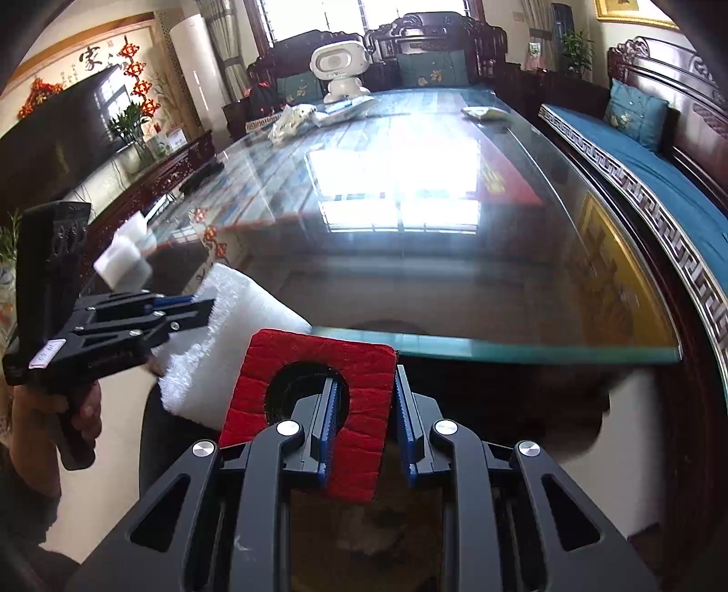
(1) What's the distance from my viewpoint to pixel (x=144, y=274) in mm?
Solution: 340
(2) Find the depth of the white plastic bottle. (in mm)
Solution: not in view
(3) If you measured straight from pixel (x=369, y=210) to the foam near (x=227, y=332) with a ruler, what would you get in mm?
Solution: 219
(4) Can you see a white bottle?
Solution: nope
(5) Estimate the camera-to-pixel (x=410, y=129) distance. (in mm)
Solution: 512
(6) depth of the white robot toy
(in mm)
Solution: 876
